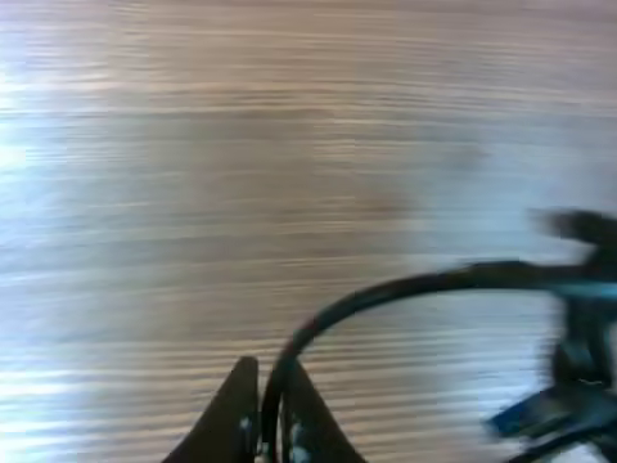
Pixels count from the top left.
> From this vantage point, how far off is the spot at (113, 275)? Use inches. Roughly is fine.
Its depth is about 8 inches.
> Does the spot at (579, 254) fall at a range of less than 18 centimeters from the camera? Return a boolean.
false
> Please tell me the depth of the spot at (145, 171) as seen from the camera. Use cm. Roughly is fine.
The camera is 21 centimeters from the spot at (145, 171).
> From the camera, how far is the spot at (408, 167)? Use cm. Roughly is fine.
Depth: 24 centimeters.
